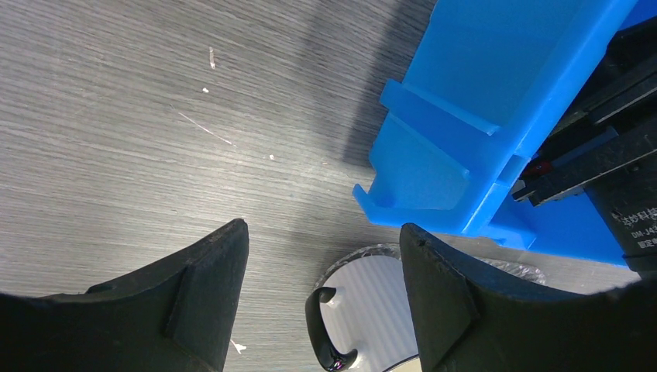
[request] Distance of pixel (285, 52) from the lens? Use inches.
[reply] Approx. 7.3 in.
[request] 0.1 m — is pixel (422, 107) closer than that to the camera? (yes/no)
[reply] No.
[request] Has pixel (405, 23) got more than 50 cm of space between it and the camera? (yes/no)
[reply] No.
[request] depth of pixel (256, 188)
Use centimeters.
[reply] Approx. 22.4 cm.
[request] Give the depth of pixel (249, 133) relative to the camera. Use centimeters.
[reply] Approx. 20.4 cm.
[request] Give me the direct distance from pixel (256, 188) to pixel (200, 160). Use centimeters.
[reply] Approx. 4.0 cm.
